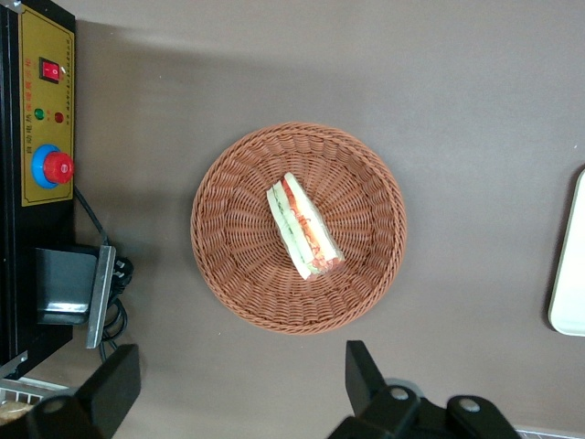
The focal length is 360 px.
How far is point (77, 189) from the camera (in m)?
0.532
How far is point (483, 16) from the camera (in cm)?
47.9
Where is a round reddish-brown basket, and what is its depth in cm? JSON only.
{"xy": [229, 257], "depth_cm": 53.1}
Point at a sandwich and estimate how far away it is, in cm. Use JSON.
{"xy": [303, 230], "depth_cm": 43.6}
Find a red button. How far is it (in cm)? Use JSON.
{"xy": [58, 117], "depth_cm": 47.5}
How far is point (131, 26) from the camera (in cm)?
49.7
